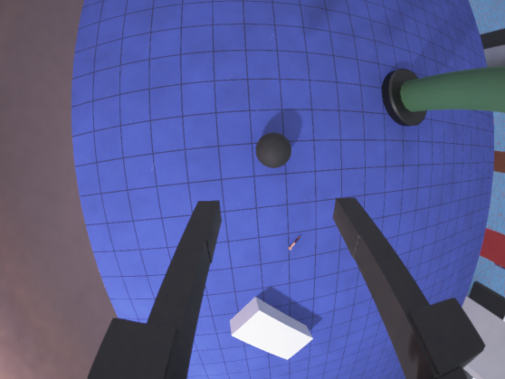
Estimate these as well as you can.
Operator: sideways and vertical correction to aim the gripper at the spot at <299, 232>? Roughly is fine. Reply in plain English.
Robot: For a straight-on approach to the spot at <299, 232>, shift the end effector 4 centimeters right and 11 centimeters down.
Operator: Find the left/right offset of the spot at <240, 343> relative to the tips of the gripper. Roughly is fine. Reply in plain English.
Robot: The off-center distance of the spot at <240, 343> from the gripper centerline is 4 centimeters left.
Operator: Say whether the arm needs to shift left or right to align with the spot at <212, 138>. Reply in plain English.
Robot: Horizontally, the spot at <212, 138> is offset from the gripper to the left.
Operator: How far off is the block at <270, 329> from the hand's fingertips? Roughly is fine. Reply in plain English.
Robot: Right now, the block at <270, 329> is 24 centimeters from the gripper tips.
Operator: Looking at this frame, how far are the fingertips from the ball at <273, 150>? Roughly is fine. Reply in plain English.
Robot: The Euclidean distance from the gripper fingertips to the ball at <273, 150> is 12 centimeters.
